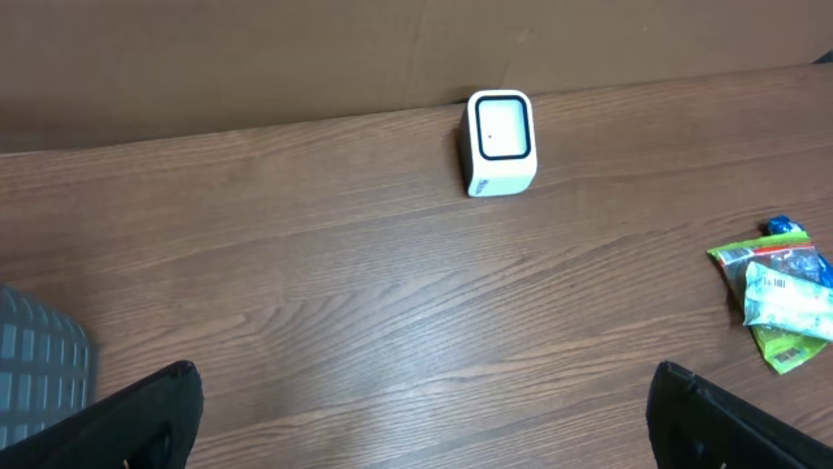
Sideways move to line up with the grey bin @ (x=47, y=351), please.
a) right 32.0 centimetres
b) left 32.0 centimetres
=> b
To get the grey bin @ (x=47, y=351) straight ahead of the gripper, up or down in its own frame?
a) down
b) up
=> a
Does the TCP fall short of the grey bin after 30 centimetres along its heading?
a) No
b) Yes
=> a
